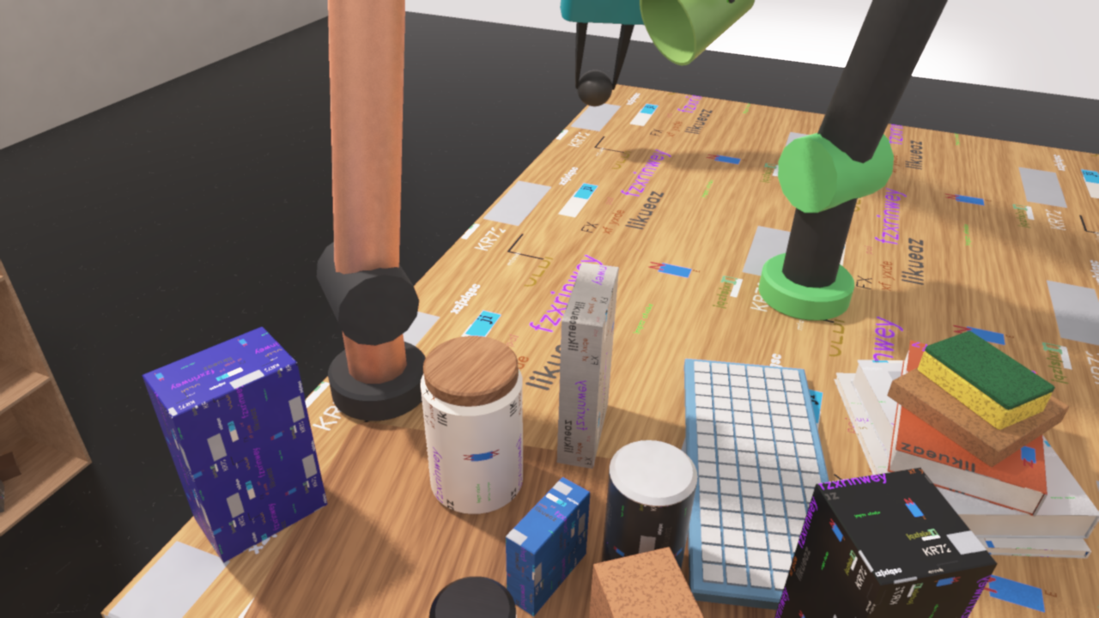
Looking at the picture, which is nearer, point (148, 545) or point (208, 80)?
point (148, 545)

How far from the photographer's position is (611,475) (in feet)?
1.934

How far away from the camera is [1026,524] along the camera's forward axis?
678mm

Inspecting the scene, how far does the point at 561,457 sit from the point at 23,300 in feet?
8.165

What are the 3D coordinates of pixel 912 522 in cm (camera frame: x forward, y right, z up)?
(45.3, 20.9, -12.3)

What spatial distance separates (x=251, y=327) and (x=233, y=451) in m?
1.964

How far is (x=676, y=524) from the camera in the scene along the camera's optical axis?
1.922 ft

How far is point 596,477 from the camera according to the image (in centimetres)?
74.5

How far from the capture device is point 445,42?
16.019 feet

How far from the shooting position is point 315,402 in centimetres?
82.6

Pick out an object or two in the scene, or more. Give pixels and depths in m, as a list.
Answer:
- jar [473,423]: 0.637 m
- box [547,545]: 0.593 m

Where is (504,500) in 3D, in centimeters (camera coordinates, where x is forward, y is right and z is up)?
(70.5, -4.0, -17.2)

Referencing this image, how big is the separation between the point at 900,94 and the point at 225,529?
0.761 m

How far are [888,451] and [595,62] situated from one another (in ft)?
13.684

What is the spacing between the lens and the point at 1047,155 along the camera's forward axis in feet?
4.522

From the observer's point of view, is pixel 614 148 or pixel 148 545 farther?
pixel 148 545

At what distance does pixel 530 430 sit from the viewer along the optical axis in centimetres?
79.8

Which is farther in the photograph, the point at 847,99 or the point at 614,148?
the point at 614,148
